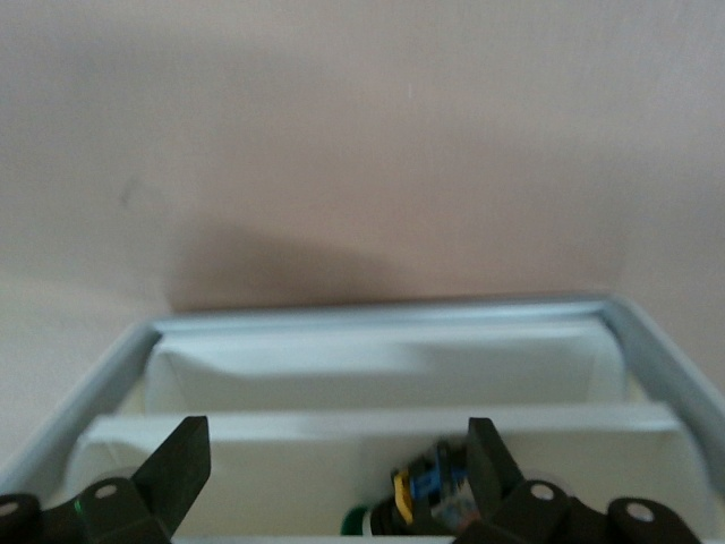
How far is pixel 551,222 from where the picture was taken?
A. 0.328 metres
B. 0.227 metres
B. 0.227 metres

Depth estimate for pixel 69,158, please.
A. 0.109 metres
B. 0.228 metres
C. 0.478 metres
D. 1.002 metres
B. 0.228 metres

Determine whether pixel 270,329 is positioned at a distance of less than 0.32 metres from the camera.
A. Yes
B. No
A. Yes

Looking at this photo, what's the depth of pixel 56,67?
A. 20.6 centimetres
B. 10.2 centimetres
A. 20.6 centimetres

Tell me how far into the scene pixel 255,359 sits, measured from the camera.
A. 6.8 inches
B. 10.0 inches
B. 10.0 inches

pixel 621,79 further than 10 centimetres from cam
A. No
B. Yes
B. Yes

